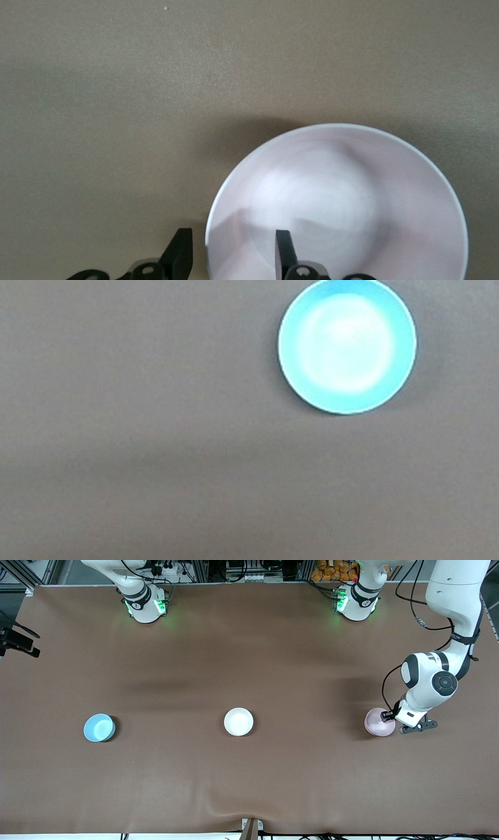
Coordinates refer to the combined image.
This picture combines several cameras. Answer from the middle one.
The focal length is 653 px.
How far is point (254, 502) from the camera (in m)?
0.641
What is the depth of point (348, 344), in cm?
60.5
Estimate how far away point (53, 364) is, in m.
0.622
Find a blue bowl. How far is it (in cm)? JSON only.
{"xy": [347, 344], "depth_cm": 60.5}
